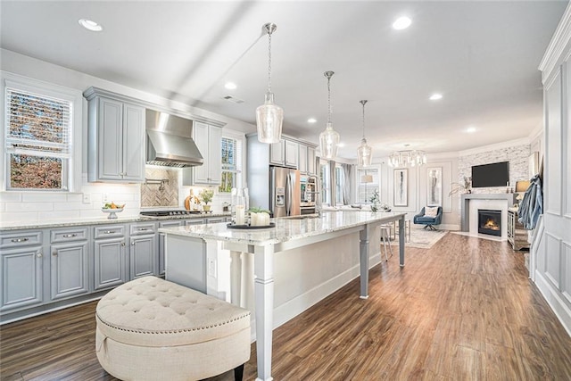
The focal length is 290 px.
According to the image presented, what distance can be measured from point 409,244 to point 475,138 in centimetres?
329

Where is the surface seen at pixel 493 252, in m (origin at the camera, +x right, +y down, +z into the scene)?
(4.23, 1.25, 5.86)

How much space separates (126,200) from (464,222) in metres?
9.36

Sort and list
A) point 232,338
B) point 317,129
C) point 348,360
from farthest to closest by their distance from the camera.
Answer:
point 317,129, point 348,360, point 232,338

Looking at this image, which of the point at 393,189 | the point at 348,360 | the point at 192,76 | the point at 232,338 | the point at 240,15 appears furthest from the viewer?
the point at 393,189

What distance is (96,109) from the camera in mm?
3430

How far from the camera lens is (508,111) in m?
5.13

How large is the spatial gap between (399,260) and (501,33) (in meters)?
3.55

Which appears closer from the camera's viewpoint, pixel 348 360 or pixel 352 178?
pixel 348 360

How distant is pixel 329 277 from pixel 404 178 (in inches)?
330

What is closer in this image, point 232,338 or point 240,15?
point 232,338

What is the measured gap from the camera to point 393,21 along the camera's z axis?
2.49m

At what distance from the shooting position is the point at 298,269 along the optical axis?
9.37 feet

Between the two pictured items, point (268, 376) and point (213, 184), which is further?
point (213, 184)

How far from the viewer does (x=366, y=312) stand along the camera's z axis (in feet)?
9.32

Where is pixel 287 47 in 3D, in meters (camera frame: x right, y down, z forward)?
(0.02, -1.44, 2.91)

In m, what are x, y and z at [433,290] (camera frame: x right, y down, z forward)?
(1.78, 1.21, 3.49)

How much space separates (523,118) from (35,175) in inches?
305

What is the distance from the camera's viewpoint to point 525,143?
7.38 m

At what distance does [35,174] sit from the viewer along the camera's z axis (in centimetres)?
320

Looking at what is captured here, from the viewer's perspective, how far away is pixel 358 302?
123 inches

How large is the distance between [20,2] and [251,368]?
10.7 feet

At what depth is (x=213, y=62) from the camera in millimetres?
3256
